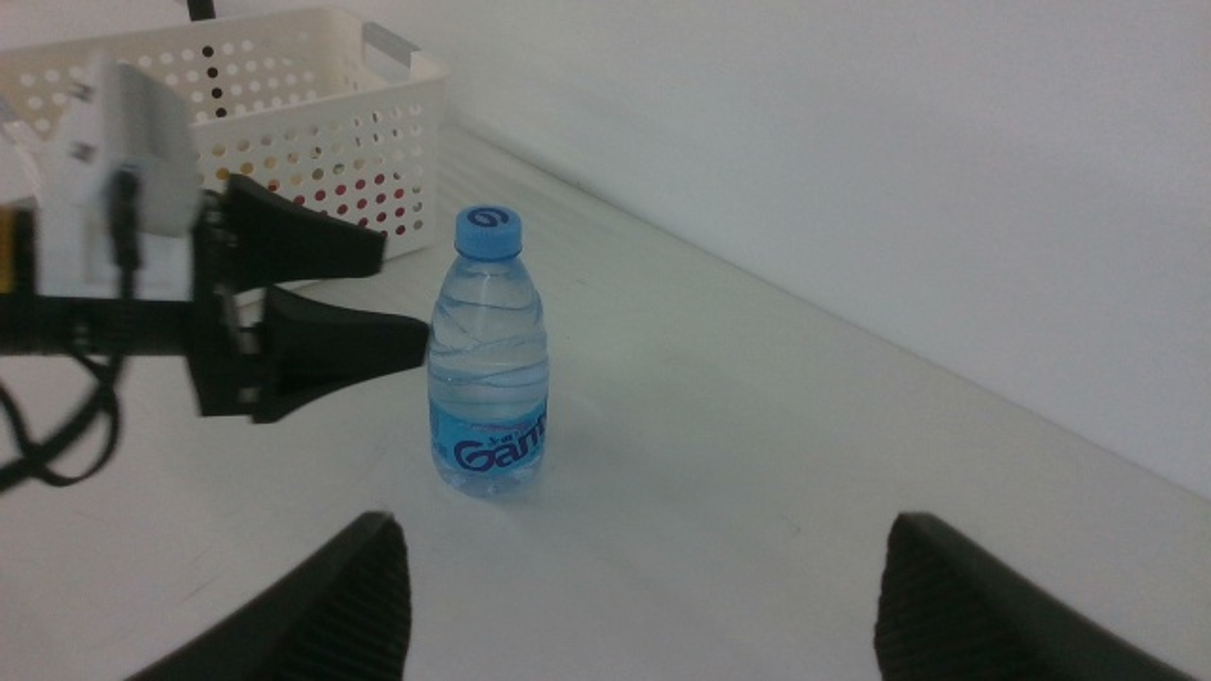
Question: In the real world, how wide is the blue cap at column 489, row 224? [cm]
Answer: 2.9 cm

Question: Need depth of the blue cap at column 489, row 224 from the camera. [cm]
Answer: 40.2 cm

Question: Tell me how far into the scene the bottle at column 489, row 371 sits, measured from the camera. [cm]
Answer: 42.9 cm

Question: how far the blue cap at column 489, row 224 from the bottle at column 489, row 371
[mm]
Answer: 75 mm

